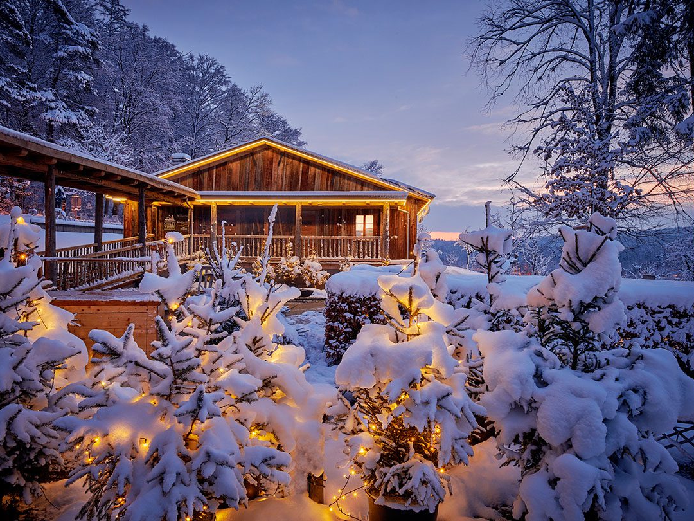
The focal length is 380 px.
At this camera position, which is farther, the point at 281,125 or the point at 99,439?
the point at 281,125

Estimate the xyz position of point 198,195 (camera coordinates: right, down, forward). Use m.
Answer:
(-6.42, -2.80, 16.01)

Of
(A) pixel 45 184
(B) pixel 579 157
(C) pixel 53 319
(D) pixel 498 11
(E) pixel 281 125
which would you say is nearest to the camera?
(C) pixel 53 319

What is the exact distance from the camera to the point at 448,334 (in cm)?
334

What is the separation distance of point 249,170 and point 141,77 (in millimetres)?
17143

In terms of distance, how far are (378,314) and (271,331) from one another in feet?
12.6

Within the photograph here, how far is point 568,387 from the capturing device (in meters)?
2.45

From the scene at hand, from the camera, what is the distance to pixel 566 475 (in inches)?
90.1

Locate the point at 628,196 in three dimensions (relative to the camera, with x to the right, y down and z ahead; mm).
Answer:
(8968, -2040, 12291)

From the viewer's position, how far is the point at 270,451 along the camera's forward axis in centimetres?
247

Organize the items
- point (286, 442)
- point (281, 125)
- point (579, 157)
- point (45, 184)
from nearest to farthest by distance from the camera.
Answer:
point (286, 442) → point (45, 184) → point (579, 157) → point (281, 125)

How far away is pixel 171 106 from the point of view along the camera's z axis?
100 ft

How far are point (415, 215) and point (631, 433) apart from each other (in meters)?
21.4

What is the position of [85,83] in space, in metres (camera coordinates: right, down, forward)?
(-16.03, -10.77, 22.57)

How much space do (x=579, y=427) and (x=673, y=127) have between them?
13.9 metres

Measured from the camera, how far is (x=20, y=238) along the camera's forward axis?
4730mm

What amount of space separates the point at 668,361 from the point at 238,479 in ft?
10.0

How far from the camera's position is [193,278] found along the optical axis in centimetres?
285

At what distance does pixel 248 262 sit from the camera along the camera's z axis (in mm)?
16693

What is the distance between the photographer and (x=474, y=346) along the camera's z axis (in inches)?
137

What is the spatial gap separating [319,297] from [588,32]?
580 inches

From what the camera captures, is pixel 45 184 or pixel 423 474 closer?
pixel 423 474

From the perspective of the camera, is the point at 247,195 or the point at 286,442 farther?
the point at 247,195
